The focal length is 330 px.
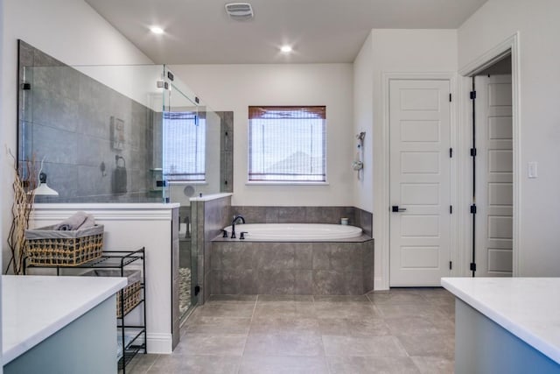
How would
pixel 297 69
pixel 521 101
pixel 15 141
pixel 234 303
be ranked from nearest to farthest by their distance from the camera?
pixel 15 141 < pixel 521 101 < pixel 234 303 < pixel 297 69

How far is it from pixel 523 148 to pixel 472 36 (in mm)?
1361

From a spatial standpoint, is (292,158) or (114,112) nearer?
(114,112)

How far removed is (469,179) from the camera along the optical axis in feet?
11.1

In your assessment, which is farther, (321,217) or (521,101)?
(321,217)

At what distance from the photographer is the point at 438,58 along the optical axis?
3471mm

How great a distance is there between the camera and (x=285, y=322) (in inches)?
103

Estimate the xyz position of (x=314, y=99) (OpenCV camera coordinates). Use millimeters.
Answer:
(462, -1171, 4457)

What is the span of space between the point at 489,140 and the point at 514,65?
37.9 inches

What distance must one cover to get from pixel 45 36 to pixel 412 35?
3.28 m

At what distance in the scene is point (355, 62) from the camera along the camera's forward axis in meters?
4.26

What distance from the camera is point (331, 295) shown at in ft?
10.6

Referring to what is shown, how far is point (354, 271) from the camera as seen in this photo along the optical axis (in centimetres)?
328

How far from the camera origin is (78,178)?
2537mm

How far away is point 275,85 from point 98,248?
3157 mm

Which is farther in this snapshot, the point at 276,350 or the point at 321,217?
the point at 321,217

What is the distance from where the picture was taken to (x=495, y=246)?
10.9 ft

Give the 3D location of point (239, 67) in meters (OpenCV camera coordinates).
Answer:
(-0.54, -1.59, 4.45)

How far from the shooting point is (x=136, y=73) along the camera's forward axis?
334 centimetres

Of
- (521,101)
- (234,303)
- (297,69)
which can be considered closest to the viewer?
(521,101)

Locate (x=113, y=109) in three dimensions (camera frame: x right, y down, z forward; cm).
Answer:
(-153, -71, 305)

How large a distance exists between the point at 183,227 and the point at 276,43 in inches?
92.7

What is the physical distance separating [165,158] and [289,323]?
159 cm
